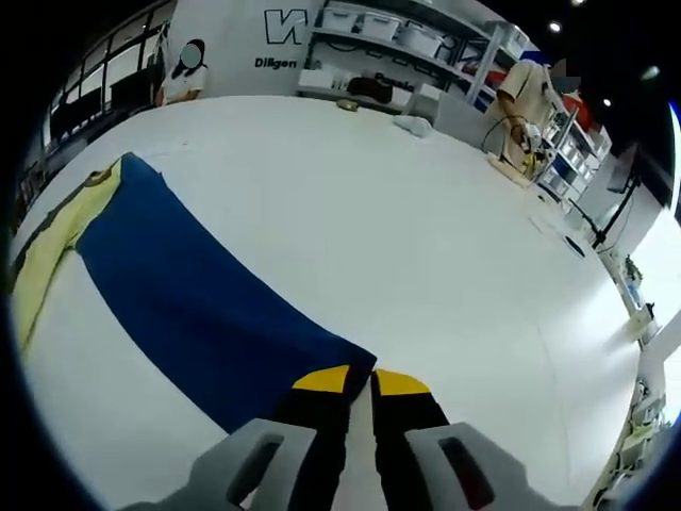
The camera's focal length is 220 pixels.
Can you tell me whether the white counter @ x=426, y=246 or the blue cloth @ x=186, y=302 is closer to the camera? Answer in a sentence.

It's the blue cloth.

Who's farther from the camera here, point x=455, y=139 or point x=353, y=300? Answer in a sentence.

Point x=455, y=139, it's more distant.

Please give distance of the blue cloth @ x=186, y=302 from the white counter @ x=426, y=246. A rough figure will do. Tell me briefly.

Best guess: 22 cm.

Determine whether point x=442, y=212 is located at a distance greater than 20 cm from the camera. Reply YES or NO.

YES

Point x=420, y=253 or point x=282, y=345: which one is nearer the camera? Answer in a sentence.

Point x=282, y=345 is closest.

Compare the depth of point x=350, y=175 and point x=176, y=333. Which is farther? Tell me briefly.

Point x=350, y=175, by depth.

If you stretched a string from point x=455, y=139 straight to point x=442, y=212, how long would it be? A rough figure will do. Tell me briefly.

Just about 81 cm.

